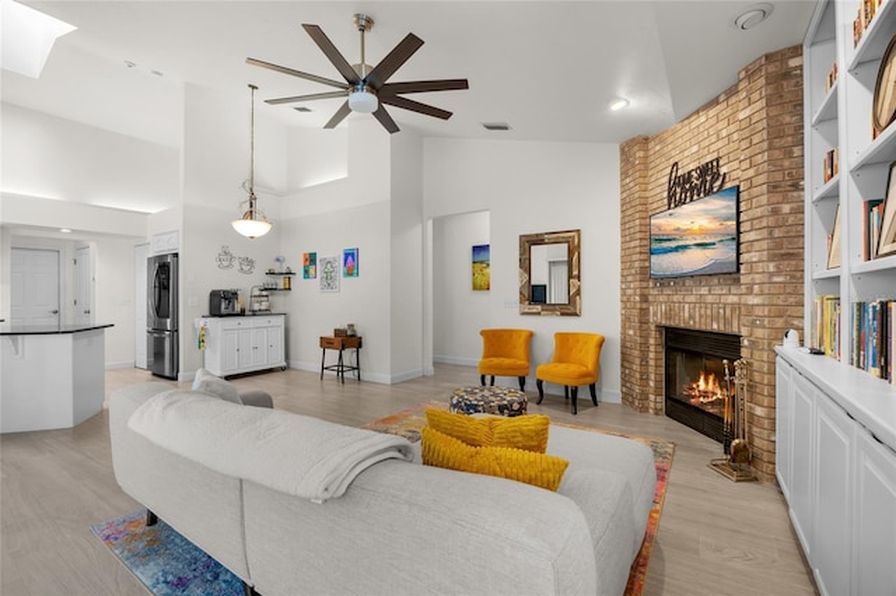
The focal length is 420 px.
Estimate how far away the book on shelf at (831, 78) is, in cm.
230.5
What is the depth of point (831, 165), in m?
2.251
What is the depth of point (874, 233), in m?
1.730
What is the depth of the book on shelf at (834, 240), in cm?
221.0
